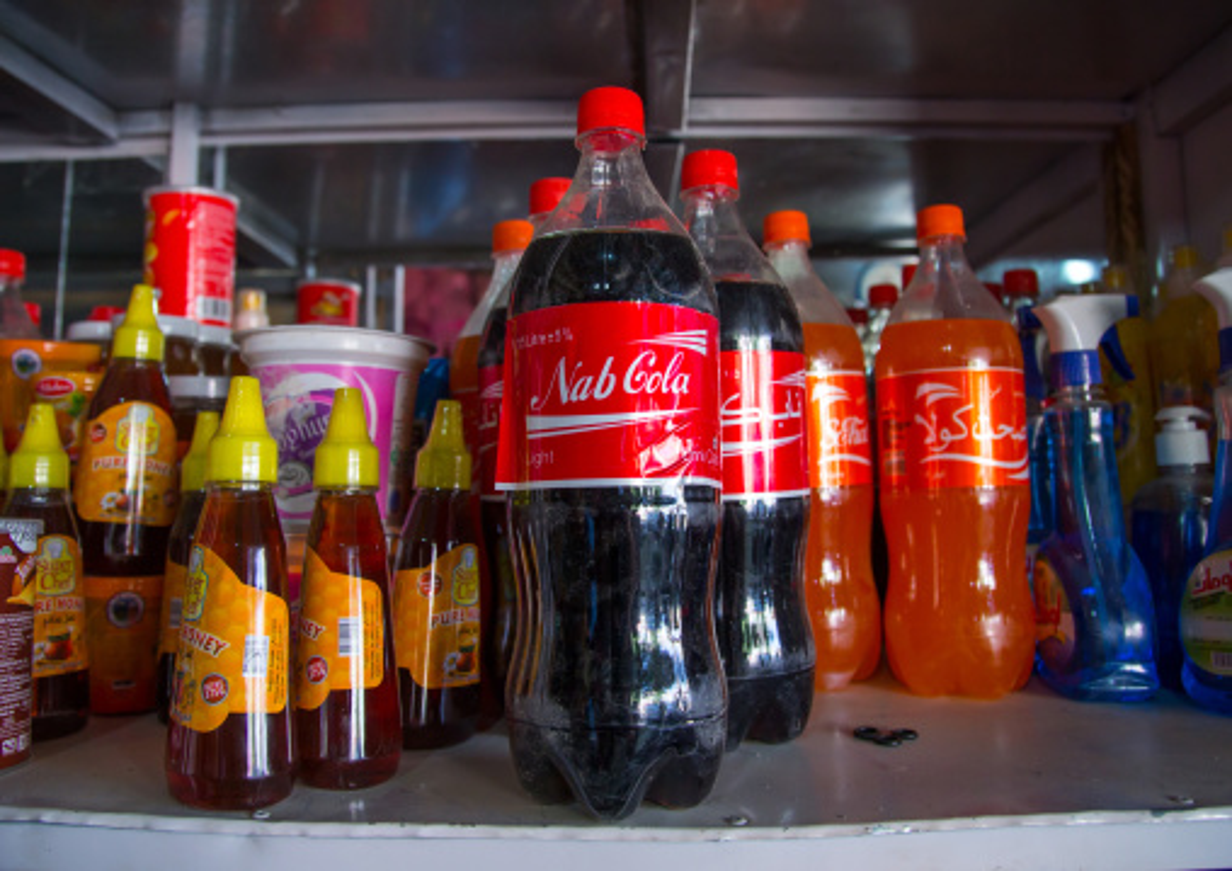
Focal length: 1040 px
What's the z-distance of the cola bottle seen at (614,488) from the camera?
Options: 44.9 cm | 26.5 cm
44.9 cm
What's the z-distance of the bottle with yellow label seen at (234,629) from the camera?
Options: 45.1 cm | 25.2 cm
45.1 cm
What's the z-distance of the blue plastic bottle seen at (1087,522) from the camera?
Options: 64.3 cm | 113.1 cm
64.3 cm
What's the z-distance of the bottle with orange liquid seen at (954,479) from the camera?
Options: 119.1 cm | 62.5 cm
62.5 cm
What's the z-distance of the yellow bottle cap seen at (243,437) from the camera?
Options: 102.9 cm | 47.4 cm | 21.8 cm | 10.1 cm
47.4 cm
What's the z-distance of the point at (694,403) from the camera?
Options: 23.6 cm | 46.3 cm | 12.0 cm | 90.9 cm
46.3 cm
